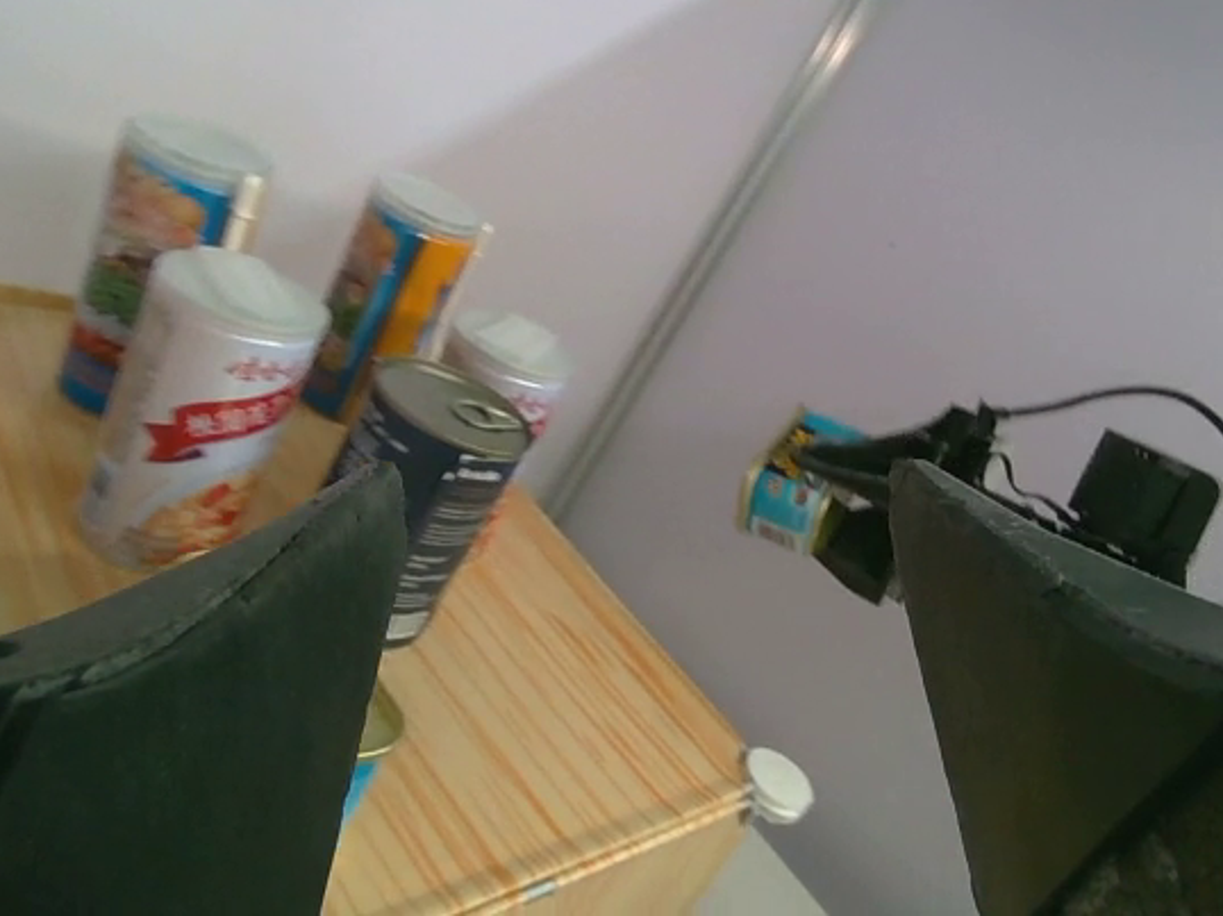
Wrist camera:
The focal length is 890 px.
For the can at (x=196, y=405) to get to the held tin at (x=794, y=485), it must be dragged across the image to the right.
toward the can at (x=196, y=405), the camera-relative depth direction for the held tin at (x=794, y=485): closer
